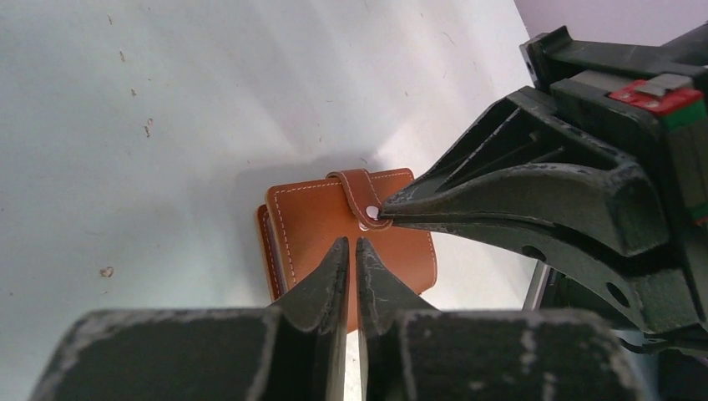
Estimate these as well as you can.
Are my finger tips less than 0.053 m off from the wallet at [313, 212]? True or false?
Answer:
True.
